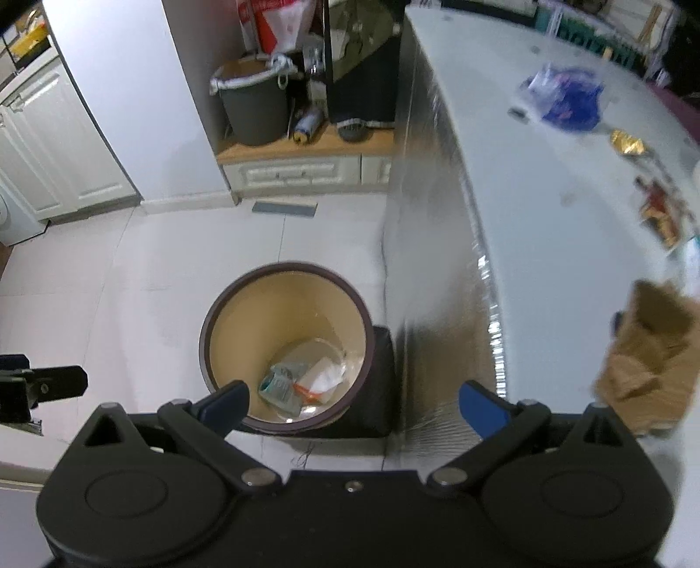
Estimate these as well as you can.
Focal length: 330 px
checking depth order, the surface at 400,402 or the surface at 361,178 nearer the camera? Reply in plain English.
I'd say the surface at 400,402.
Depth-wise, the blue plastic bag or the surface at 275,194: which comes first? Reply in plain English.
Closer: the blue plastic bag
What distance is the surface at 538,285 from the camera at? [cm] Reply in plain English.
Somewhere near 19.5 centimetres.
